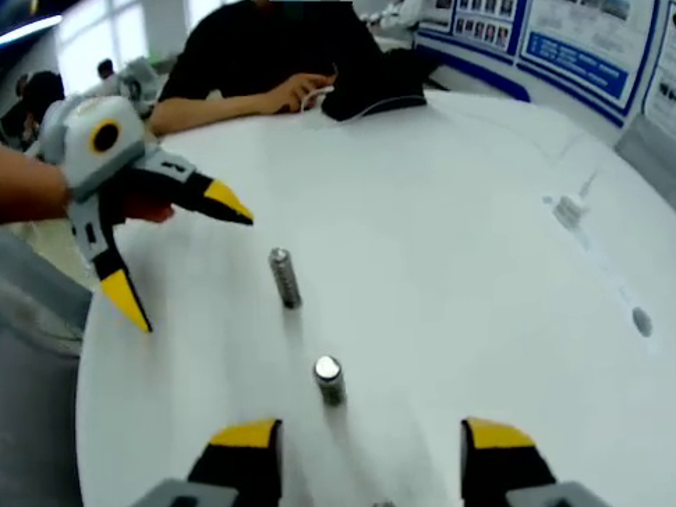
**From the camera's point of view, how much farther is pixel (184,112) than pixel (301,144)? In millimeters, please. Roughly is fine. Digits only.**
84

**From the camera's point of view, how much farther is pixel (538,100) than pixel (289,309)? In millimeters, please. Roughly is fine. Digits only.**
1581

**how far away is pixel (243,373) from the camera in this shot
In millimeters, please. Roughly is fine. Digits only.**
192

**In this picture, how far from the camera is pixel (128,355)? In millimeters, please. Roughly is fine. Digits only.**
200

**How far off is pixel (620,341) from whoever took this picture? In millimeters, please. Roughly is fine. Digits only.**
179

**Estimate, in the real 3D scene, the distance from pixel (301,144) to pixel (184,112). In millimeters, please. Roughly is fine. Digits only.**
315

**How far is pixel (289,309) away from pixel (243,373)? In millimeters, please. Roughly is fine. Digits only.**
63

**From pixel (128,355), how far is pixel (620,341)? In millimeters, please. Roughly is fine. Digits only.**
468

